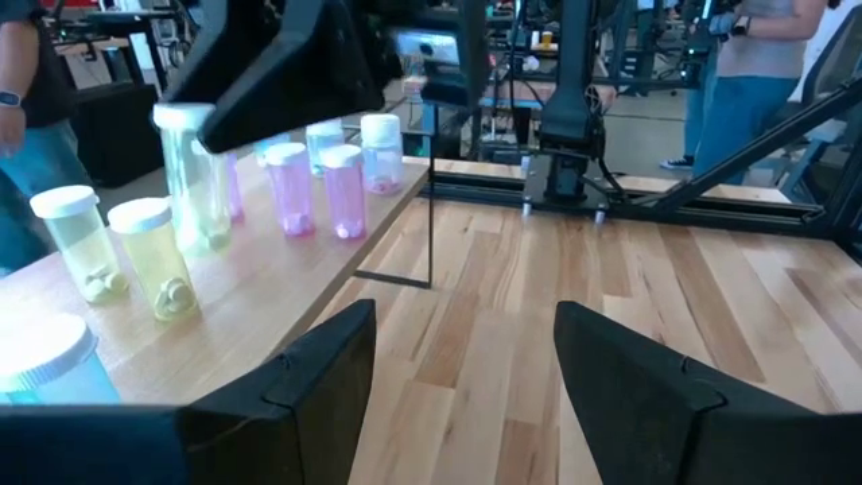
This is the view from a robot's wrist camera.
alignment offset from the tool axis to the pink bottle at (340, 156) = 2.7 inches to the left, then 0.6 inches up.
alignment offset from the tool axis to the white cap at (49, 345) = 4.9 inches to the left, then 0.6 inches down.
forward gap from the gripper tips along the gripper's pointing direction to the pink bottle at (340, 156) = 7.0 inches.
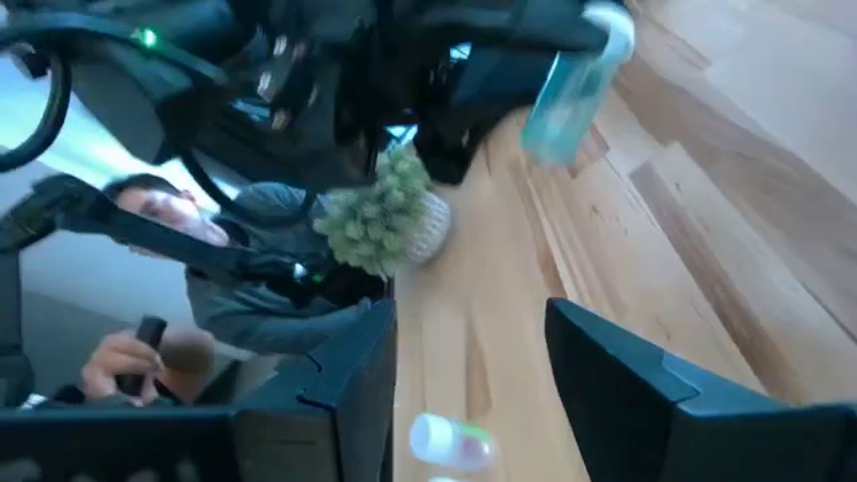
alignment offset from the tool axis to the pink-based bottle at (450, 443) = 0.1 inches to the left, then 7.5 inches down.
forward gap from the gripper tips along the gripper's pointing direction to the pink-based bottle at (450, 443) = 5.7 inches.
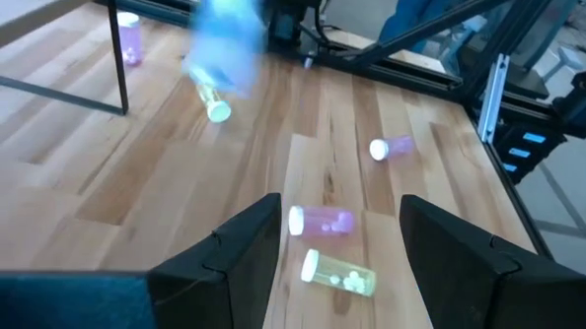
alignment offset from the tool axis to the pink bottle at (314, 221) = 0.6 inches to the left, then 4.3 inches down.
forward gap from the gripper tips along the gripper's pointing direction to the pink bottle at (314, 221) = 6.6 inches.
